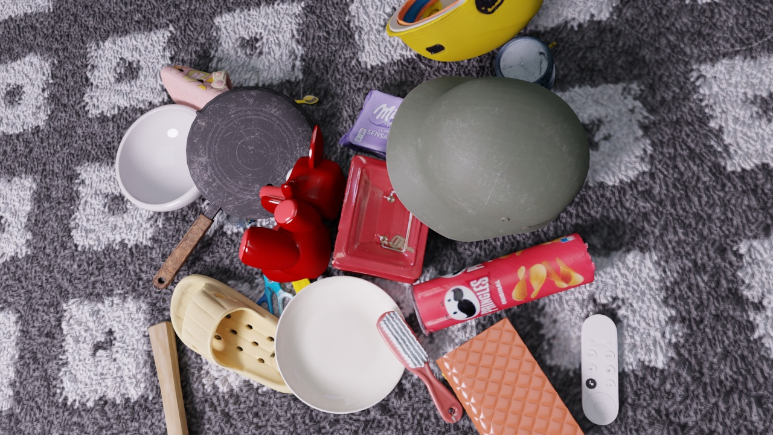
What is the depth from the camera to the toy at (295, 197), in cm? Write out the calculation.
Edges: (320, 129), (265, 276)
Real size across the view: about 21.7 cm
Size in the image = sqrt((320 - 265)^2 + (276 - 129)^2) = 157 px
Focal length: about 550 px
Depth = focal length * real size / size in the image = 550 * 21.7 / 157 = 76.0 cm
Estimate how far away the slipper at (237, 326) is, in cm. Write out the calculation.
Edges: (170, 318), (291, 391)
Real size across the view: about 20.1 cm
Size in the image = sqrt((291 - 170)^2 + (391 - 318)^2) = 141 px
Depth = focal length * real size / size in the image = 550 * 20.1 / 141 = 78.4 cm
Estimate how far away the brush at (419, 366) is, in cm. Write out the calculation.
Edges: (383, 313), (455, 422)
Real size across the view: about 17.4 cm
Size in the image = sqrt((455 - 383)^2 + (422 - 313)^2) = 131 px
Depth = focal length * real size / size in the image = 550 * 17.4 / 131 = 73.1 cm
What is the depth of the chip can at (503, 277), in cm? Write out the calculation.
Edges: (415, 311), (589, 255)
Real size across the view: about 24.3 cm
Size in the image = sqrt((589 - 415)^2 + (311 - 255)^2) = 183 px
Depth = focal length * real size / size in the image = 550 * 24.3 / 183 = 73.0 cm
